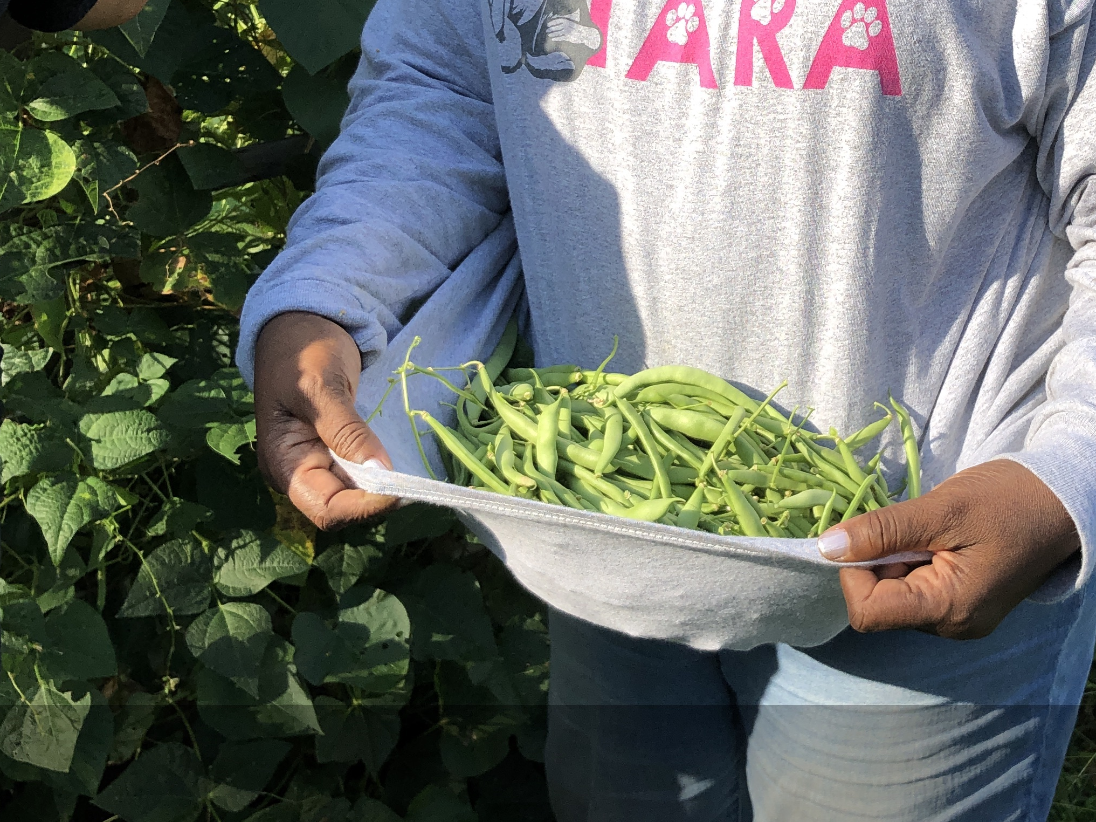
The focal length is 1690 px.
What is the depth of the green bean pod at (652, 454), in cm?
146.7
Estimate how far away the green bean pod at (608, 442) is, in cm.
145.3
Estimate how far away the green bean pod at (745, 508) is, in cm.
137.2
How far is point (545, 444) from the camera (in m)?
1.46
